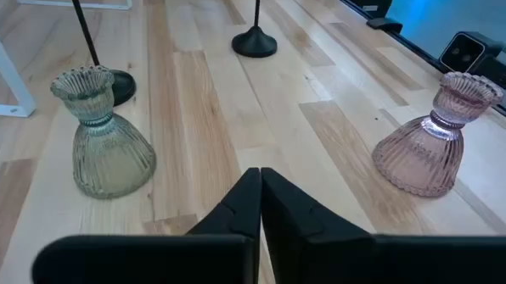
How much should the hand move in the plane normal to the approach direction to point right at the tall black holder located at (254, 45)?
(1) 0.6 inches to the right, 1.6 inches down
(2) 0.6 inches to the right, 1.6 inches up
2
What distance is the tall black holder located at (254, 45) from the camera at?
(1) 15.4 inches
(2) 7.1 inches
1
